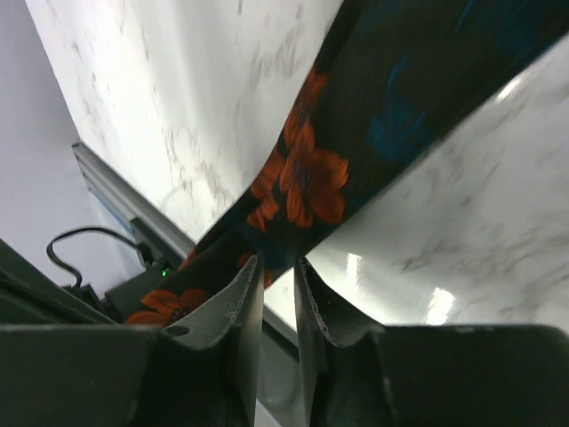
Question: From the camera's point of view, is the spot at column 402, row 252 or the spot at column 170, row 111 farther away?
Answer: spot at column 170, row 111

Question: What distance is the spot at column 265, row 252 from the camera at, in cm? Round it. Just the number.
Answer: 16

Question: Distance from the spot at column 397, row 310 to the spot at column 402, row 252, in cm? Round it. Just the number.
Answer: 3

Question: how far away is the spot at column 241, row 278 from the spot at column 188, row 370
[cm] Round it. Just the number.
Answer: 7

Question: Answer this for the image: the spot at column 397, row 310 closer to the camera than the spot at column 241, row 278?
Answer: no

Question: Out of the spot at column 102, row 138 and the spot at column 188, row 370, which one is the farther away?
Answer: spot at column 102, row 138

